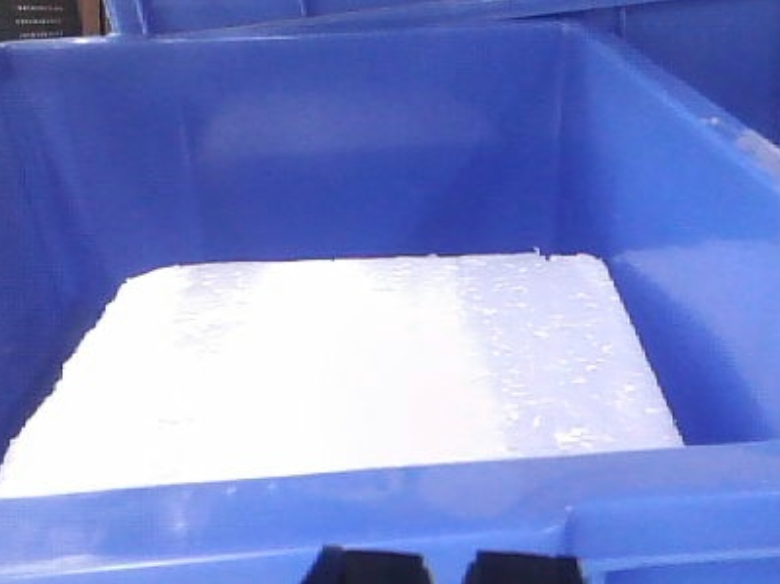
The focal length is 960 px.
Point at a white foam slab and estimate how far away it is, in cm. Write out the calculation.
Pixel: (341, 372)
Edges: (55, 385), (639, 340)
Span in the image = √((639 - 55)² + (385 - 340)²) = 586 px
True span ≈ 25.3 cm
Distance = focal length · true span / span in the image = 960 · 25.3 / 586 = 41.4 cm
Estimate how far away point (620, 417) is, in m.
0.360
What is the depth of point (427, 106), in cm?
57.9
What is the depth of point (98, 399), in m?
0.395
